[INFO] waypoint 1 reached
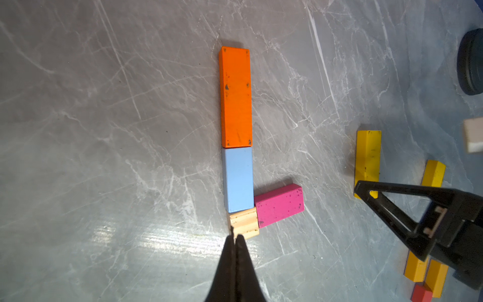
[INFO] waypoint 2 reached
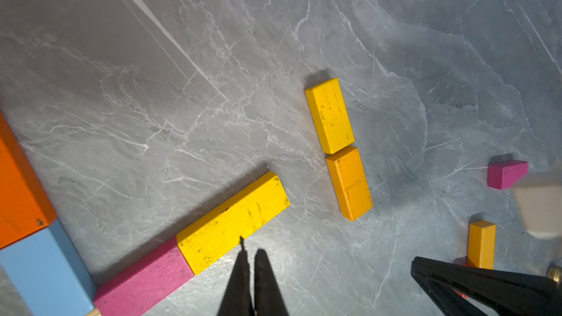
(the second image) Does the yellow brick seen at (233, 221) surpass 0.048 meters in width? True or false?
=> false
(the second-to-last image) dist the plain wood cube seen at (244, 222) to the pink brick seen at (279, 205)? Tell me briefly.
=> Just about 0.044 meters.
